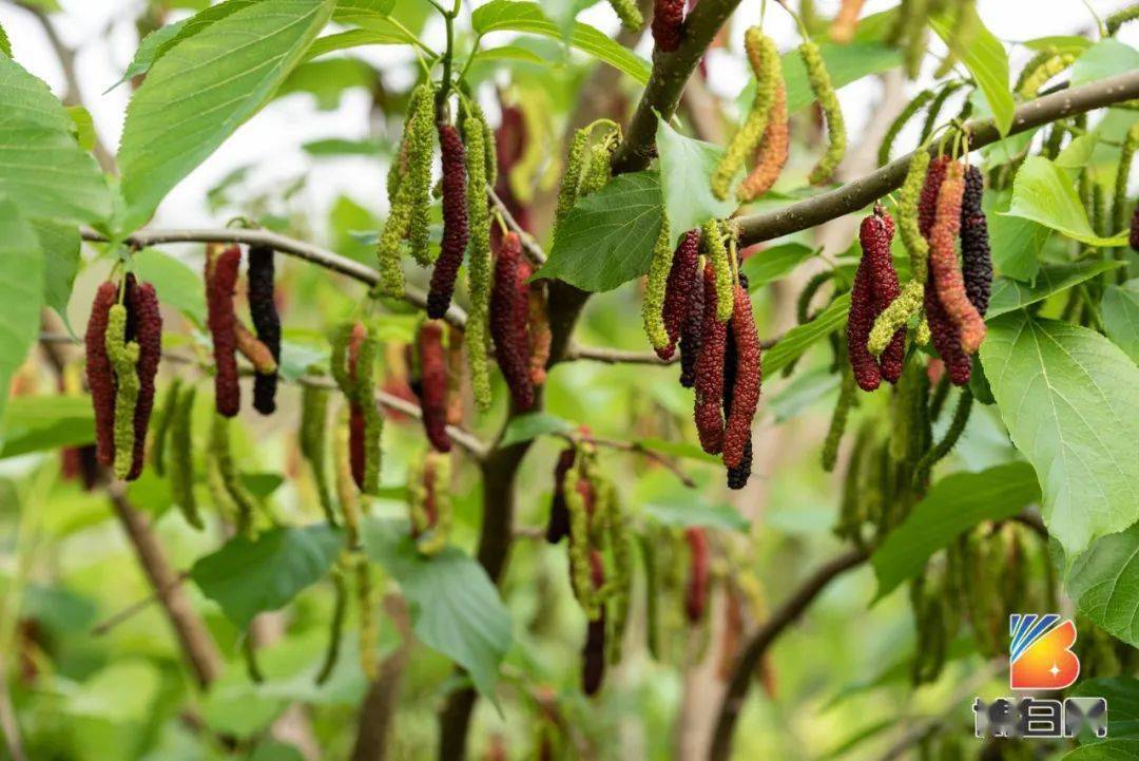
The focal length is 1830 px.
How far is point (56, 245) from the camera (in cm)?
74.2
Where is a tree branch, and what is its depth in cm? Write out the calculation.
Location: (284, 248)
Edge pixels: (85, 228), (465, 314)
Size in the image = √((465 − 85)² + (314 − 228)²) = 390 px
Physical size ≈ 18.2 cm
Distance from the camera = focal length × physical size ÷ size in the image = 1830 × 18.2 ÷ 390 = 85.4 cm
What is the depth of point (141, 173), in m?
0.679
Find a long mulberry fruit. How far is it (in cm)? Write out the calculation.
Location: (450, 223)
Edge pixels: (439, 318), (457, 131)
Size in the image = √((457 − 439)² + (318 − 131)²) = 188 px
Physical size ≈ 7.8 cm
Distance from the camera = focal length × physical size ÷ size in the image = 1830 × 7.8 ÷ 188 = 75.9 cm
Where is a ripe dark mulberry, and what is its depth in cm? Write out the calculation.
Location: (145, 364)
Edge pixels: (138, 476), (147, 283)
Size in the image = √((147 − 138)² + (476 − 283)²) = 193 px
Physical size ≈ 8.6 cm
Distance from the camera = focal length × physical size ÷ size in the image = 1830 × 8.6 ÷ 193 = 81.5 cm
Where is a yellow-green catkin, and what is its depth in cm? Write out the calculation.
Location: (479, 258)
Edge pixels: (474, 112), (483, 411)
Size in the image = √((483 − 474)² + (411 − 112)²) = 299 px
Physical size ≈ 12.8 cm
Distance from the camera = focal length × physical size ÷ size in the image = 1830 × 12.8 ÷ 299 = 78.3 cm
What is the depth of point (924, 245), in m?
0.689
